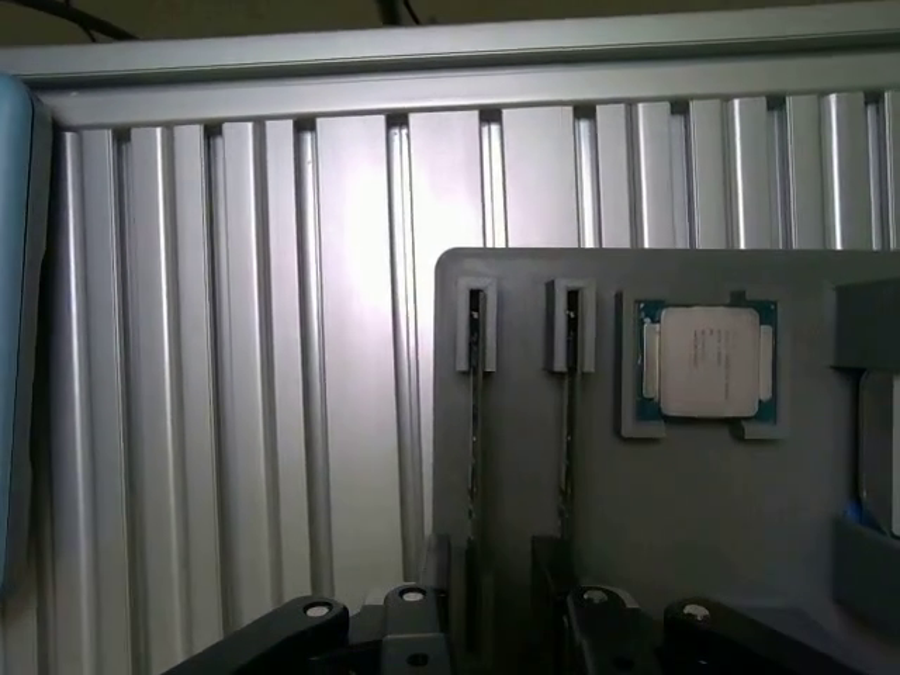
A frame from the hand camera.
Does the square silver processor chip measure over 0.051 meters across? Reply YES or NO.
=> NO
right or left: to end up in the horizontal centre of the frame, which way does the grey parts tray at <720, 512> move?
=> left
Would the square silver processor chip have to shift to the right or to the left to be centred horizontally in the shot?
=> left
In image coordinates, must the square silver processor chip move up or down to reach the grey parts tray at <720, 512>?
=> down
